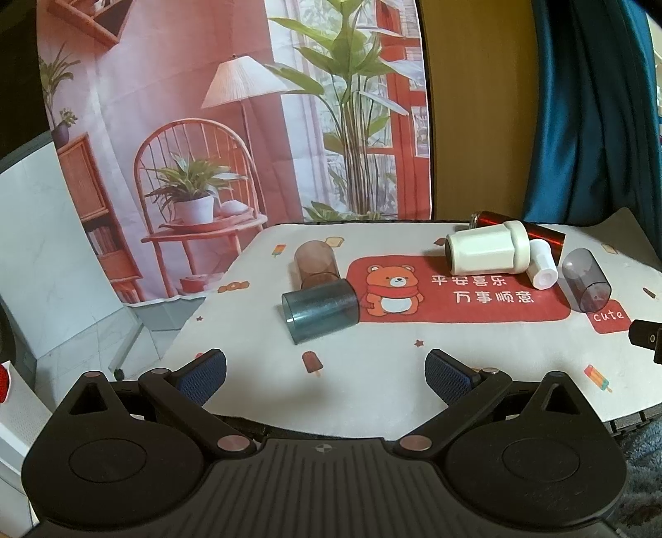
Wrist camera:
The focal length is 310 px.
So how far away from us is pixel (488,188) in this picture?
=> 68.3 cm
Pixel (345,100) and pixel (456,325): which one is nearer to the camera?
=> Pixel (456,325)
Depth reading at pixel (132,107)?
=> 68.1 cm
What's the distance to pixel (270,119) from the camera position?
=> 73.3 cm
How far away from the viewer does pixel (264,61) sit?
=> 63.5 cm
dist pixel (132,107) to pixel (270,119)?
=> 43.6 cm
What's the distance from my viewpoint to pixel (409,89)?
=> 67.7 cm
